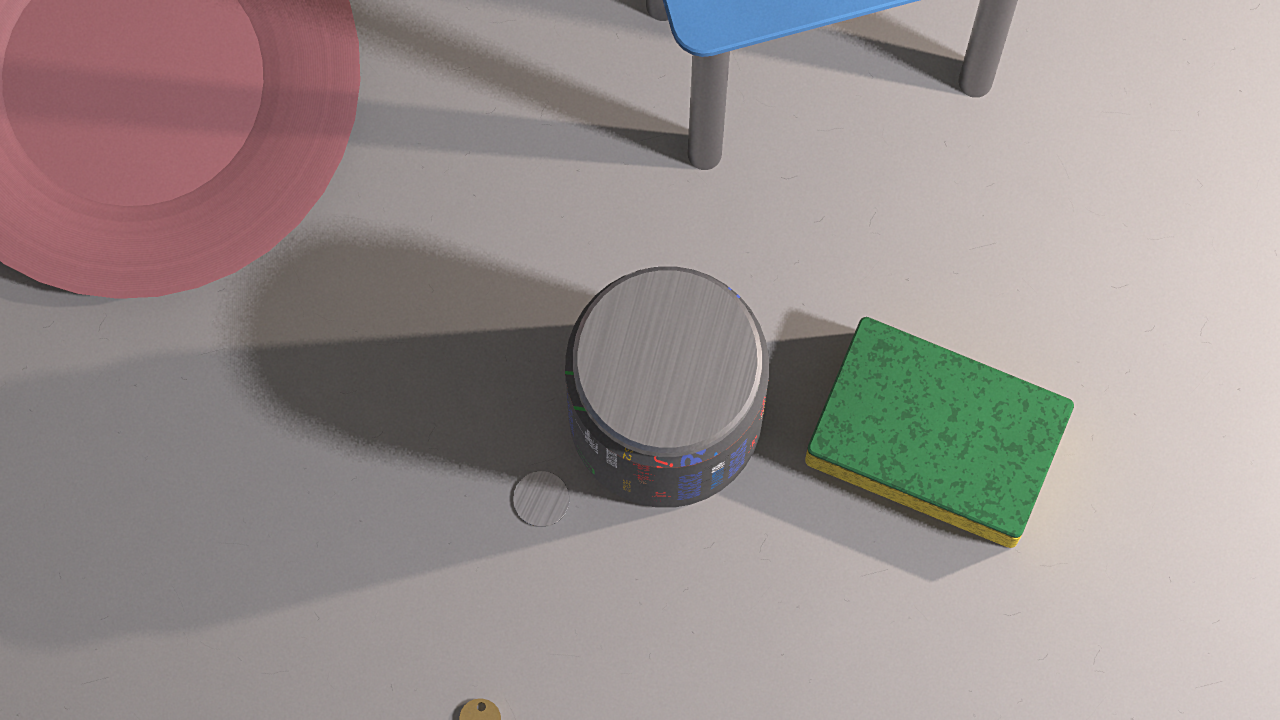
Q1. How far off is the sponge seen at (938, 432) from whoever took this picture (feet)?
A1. 7.7

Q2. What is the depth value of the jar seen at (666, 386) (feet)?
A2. 7.4

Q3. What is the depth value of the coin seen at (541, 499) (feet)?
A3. 7.8

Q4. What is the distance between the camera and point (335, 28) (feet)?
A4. 7.9

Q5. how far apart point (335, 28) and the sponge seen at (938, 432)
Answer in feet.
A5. 1.1

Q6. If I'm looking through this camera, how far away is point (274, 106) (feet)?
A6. 7.9

